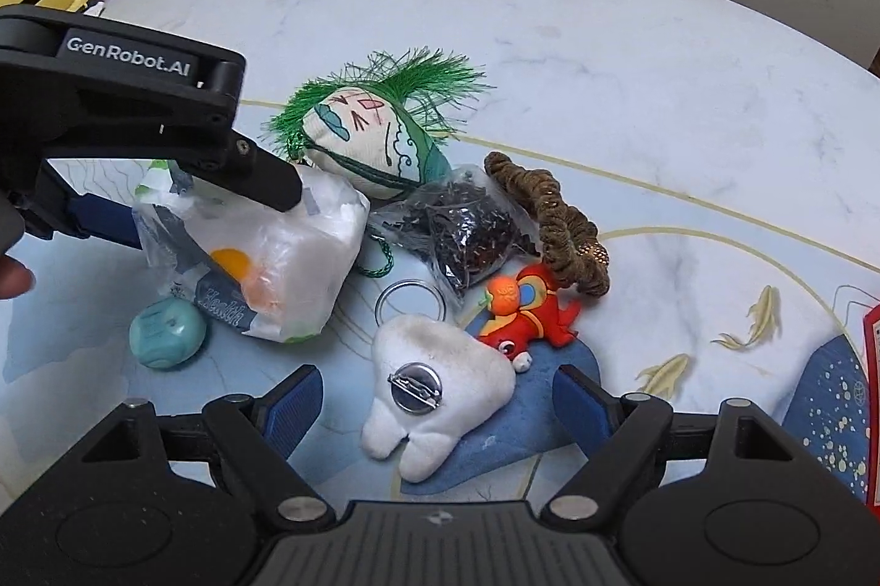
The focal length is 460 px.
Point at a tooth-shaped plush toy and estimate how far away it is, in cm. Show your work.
Location: (437, 381)
Endpoints: (373, 363), (471, 428)
Span in pixels = sqrt((471 - 373)^2 + (428 - 363)^2) = 118 px
Physical span ≈ 4.2 cm
Distance = focal length * physical span / span in pixels = 460 * 4.2 / 118 = 16.4 cm
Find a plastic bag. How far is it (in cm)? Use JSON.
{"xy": [269, 272], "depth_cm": 15.1}
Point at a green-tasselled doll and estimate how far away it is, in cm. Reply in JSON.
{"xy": [372, 125], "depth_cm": 19.4}
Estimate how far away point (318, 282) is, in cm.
16.3
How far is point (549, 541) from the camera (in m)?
0.050
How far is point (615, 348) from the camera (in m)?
0.182
